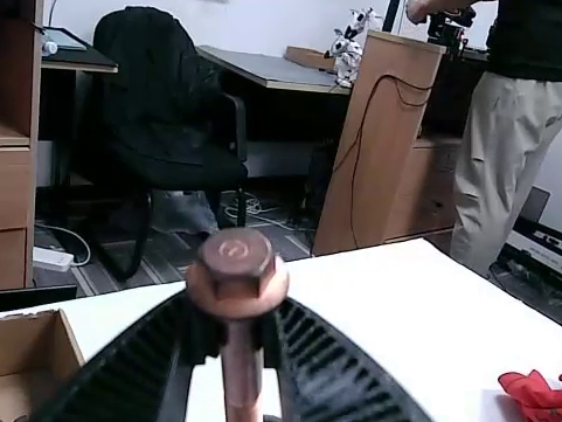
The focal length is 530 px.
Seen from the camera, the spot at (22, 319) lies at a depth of 0.4 metres.
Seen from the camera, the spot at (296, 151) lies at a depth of 2.8 metres.
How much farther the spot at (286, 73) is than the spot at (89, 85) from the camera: 0.4 metres.
